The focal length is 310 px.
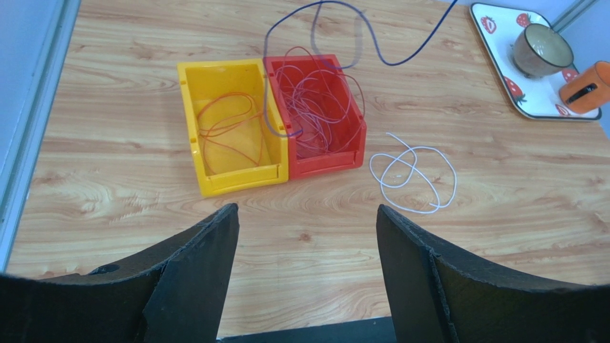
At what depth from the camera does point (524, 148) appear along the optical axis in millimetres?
633

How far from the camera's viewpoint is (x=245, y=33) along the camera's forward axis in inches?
22.64

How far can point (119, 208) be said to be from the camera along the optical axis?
39.7cm

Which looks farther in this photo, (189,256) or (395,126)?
(395,126)

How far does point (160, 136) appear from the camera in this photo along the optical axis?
0.451 m

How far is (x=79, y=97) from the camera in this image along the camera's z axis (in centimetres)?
44.5

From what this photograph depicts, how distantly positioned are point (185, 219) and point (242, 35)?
14.16 inches

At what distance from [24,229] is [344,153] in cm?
41.5

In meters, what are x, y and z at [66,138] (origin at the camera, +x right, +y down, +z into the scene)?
(-0.330, -0.048, 0.417)

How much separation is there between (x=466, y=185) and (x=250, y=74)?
1.377 feet

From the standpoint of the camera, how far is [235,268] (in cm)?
40.2

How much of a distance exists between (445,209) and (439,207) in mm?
11

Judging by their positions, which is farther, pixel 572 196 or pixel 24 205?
pixel 572 196

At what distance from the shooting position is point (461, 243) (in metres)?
0.502

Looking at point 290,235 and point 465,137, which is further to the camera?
point 465,137

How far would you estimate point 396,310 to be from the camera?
0.116 metres

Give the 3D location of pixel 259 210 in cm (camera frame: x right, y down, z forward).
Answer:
(-7.1, 5.2, 44.2)

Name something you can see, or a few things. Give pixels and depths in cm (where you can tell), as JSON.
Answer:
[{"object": "yellow bin", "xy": [239, 178], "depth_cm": 41.3}, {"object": "white cable", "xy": [452, 185]}, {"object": "table", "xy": [501, 215], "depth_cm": 54.7}]
